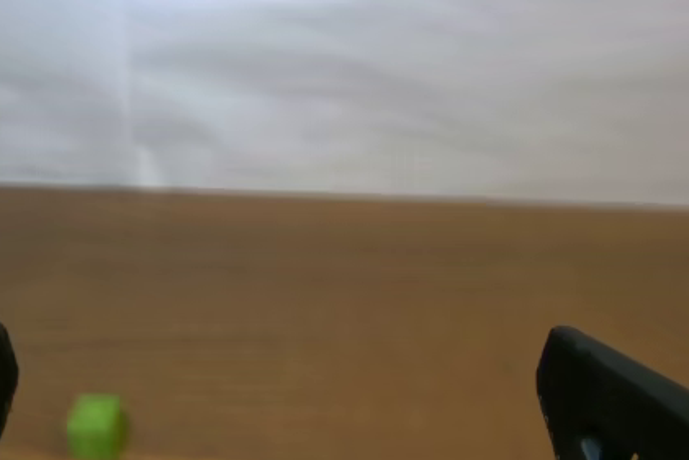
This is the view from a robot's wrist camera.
Measure the gap from the fingertips to the green cube.
Options: 560 millimeters | 273 millimeters
Answer: 273 millimeters
